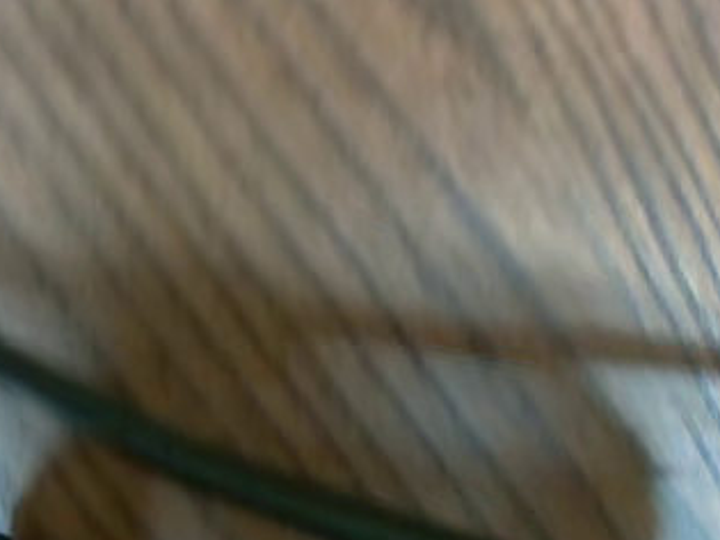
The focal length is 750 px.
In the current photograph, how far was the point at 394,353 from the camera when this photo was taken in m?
0.104

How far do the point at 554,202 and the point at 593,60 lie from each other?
0.069 ft

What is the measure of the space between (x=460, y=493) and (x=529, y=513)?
0.036 ft

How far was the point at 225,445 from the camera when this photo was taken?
102mm

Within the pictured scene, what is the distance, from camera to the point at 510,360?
0.348ft

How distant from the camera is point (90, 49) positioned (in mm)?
99

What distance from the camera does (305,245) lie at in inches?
4.04

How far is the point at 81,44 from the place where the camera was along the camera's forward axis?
0.099 m

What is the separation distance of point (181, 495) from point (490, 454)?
4.4 centimetres

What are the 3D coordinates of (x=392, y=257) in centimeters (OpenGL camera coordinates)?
(0.5, 0.2, -10.4)

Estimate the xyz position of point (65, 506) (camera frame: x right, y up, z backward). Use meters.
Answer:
(-0.040, -0.032, -0.100)

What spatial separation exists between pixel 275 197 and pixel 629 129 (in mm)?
52

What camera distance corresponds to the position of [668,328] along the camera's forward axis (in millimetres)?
108

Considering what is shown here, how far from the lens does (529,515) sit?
0.107m

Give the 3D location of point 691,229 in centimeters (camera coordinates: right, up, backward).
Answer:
(4.9, 0.6, -10.9)

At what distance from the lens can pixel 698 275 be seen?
10.9 centimetres

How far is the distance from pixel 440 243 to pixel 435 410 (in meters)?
0.024
